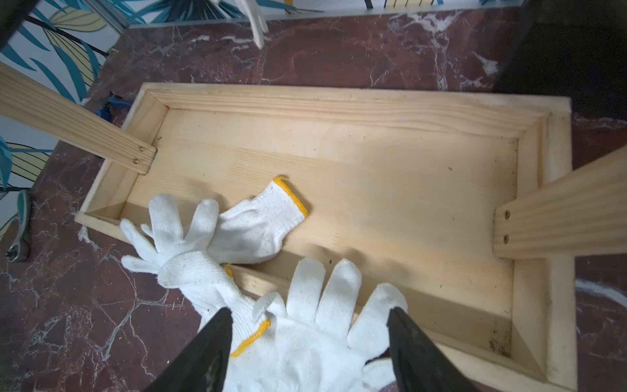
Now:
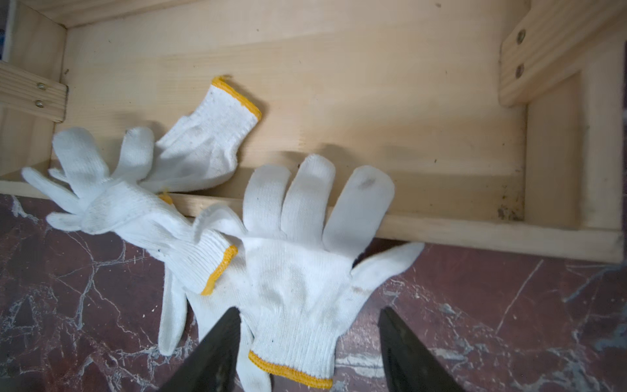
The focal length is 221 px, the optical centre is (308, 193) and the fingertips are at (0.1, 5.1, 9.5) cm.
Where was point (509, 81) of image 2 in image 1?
[499, 241]
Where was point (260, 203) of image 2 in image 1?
[302, 295]
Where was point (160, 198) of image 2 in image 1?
[225, 271]
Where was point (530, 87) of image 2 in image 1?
[514, 253]
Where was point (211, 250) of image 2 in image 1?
[249, 319]
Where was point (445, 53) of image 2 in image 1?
[453, 204]
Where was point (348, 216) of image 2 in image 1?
[370, 325]
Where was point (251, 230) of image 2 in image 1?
[290, 315]
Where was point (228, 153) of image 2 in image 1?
[276, 239]
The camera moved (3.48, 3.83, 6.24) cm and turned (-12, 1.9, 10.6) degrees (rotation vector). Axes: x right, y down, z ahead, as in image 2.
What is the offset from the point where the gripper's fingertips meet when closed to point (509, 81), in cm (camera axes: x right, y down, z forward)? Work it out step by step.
Match in image 1: (499, 241)
Lens distortion: small, but non-square pixels can throw off triangulation
Depth by eye ≈ 15.7 cm
Right of the camera ≈ 14.4 cm
Down from the camera ≈ -7.4 cm
From the fingertips = (right, down, depth) - fingertips = (14.4, -7.4, 15.7) - (0.1, 5.1, 9.5) = (14.3, -12.5, 6.2) cm
Would closing now pinch that exact spot? no
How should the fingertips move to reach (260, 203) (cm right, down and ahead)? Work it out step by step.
Match in image 1: (302, 295)
Lens distortion: small
Without the rotation = (302, 295) rotated by (12, -1.9, -10.6) degrees = (309, 243)
Shift in x = 309 - 260 = 49 px
Pixels from centre = 309 - 308 = 1 px
Depth = (focal length · move right - pixels from centre · move ahead) / shift = (221 · 3.48 - 1 · 6.24) / 49 = (769.08 - 6.24) / 49 = 762.84 / 49 = 15.6 cm
Right of the camera = (x - centre x) · depth / focal length = (260 - 308) · 15.6 / 221 = -3.4 cm
Down from the camera = (y - centre y) · depth / focal length = (203 - 193) · 15.6 / 221 = 0.7 cm
From the fingertips = (right, down, depth) - fingertips = (-3.4, 0.7, 15.6) - (0.1, 5.1, 9.5) = (-3.5, -4.4, 6.1) cm
Would closing now pinch that exact spot? no
